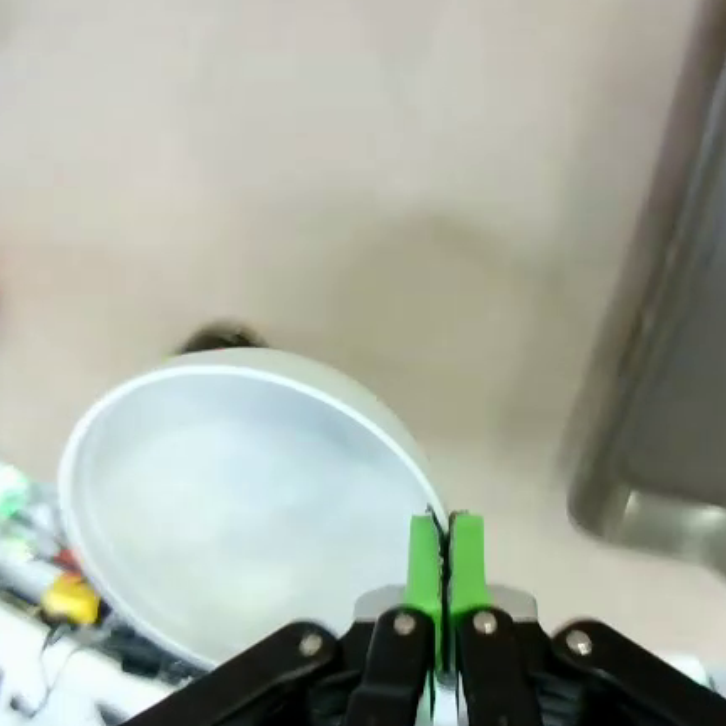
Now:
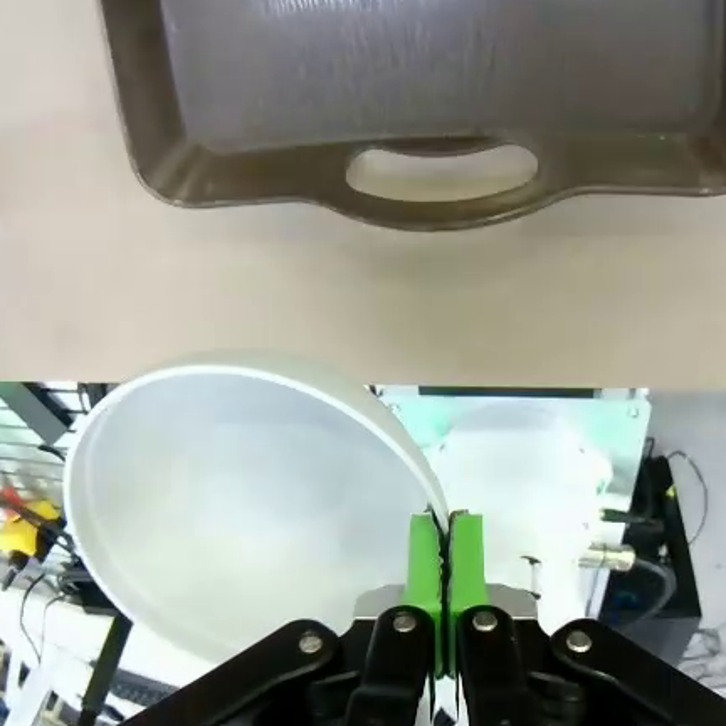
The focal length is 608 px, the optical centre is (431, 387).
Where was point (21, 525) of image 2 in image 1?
[81, 588]
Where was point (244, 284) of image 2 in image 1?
[573, 572]
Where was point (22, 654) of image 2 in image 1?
[23, 682]
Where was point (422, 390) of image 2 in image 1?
hidden
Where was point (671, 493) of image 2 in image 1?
hidden
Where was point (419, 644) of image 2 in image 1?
on the gripper
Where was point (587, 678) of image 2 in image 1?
on the gripper
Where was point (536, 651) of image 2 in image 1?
on the gripper
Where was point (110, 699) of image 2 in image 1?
out of view
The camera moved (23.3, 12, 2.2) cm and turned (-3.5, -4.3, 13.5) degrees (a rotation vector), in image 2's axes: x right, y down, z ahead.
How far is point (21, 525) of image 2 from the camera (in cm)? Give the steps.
Match in image 1: (81, 588)
Lens distortion: too large to triangulate
Depth by eye ≈ 67.7 cm
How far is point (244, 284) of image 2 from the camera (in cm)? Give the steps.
Match in image 1: (573, 572)
Lens distortion: too large to triangulate
Depth by eye ≈ 31.8 cm
